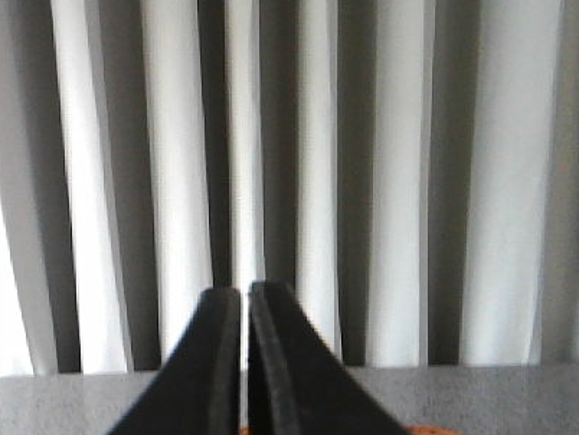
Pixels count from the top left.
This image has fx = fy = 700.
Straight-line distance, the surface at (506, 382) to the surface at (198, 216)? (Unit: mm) 368mm or so.
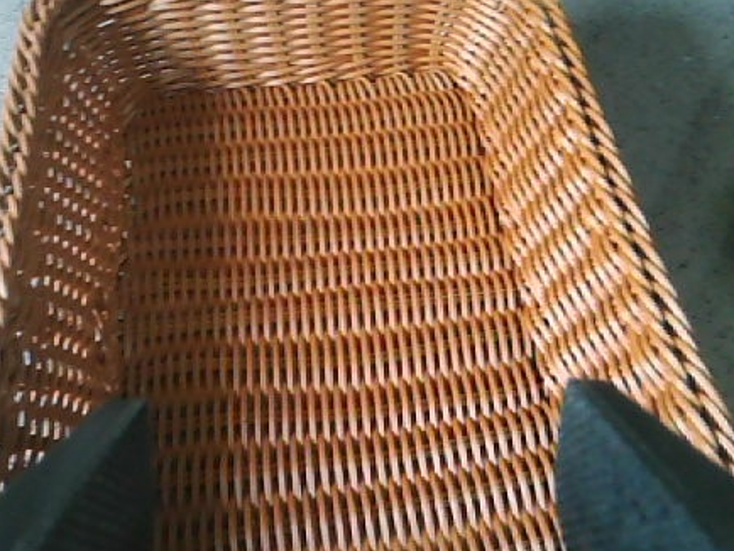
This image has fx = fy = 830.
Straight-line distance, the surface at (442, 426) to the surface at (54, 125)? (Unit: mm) 208mm or so.
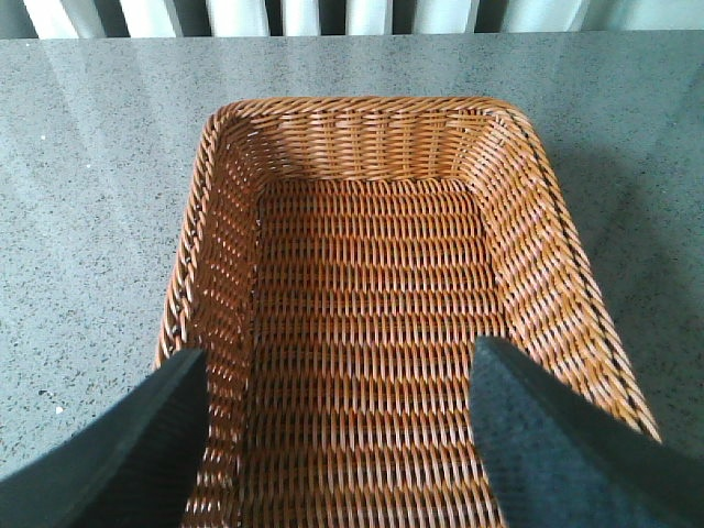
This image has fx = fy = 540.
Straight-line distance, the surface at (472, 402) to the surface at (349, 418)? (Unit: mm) 217mm or so.
